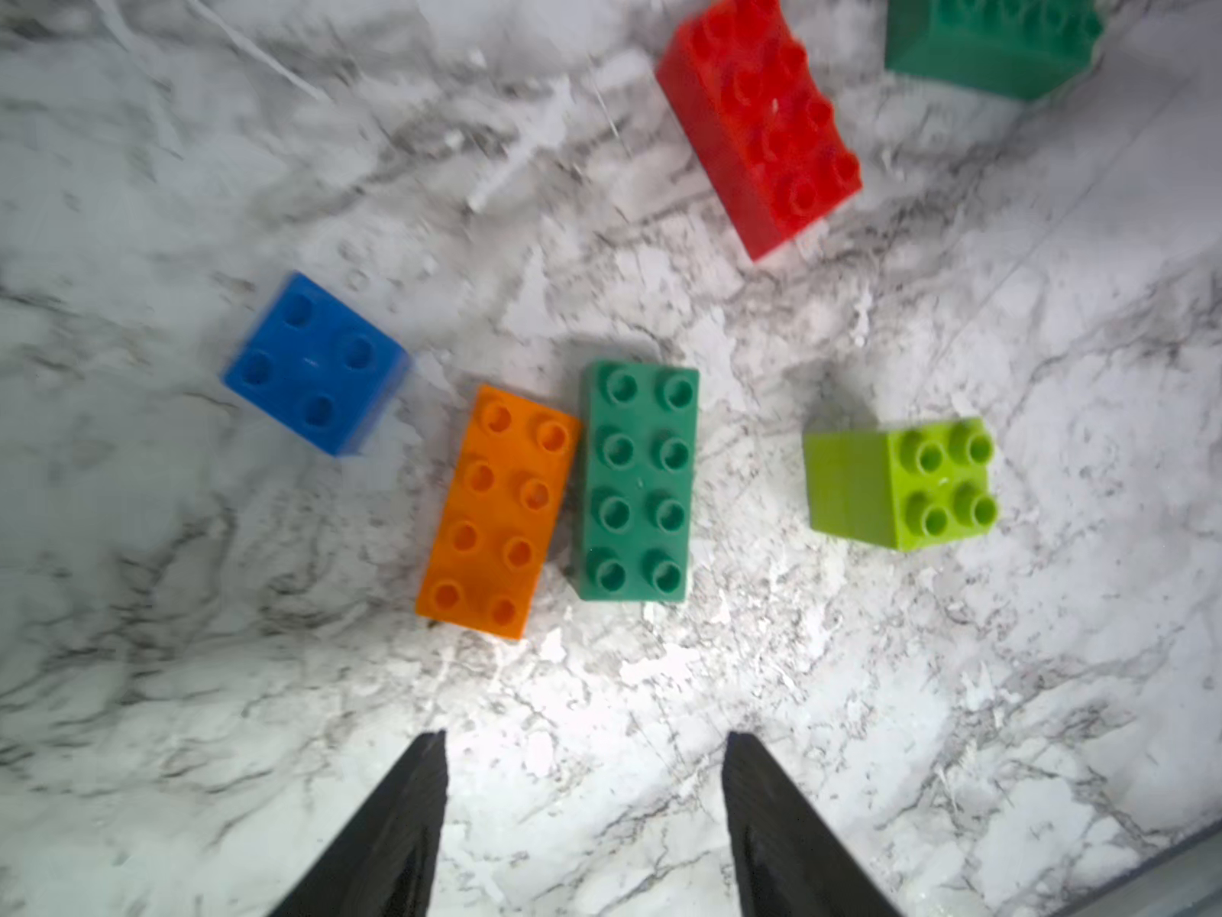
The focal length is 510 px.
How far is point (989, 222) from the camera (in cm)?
18.1
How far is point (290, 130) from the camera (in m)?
0.135
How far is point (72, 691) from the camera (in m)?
0.132
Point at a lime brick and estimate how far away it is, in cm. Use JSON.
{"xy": [894, 485], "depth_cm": 13.7}
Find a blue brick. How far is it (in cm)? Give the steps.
Pixel: (319, 367)
Edges: (282, 423), (356, 314)
Apparent size = √((356 − 282)² + (423 − 314)²) = 132 px
True size ≈ 3.0 cm
Depth = focal length × true size / apparent size = 510 × 3.0 / 132 = 11.6 cm
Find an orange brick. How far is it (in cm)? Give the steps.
Pixel: (508, 485)
Edges: (447, 498), (553, 529)
Apparent size = √((553 − 447)² + (529 − 498)²) = 110 px
True size ≈ 3.0 cm
Depth = focal length × true size / apparent size = 510 × 3.0 / 110 = 13.9 cm
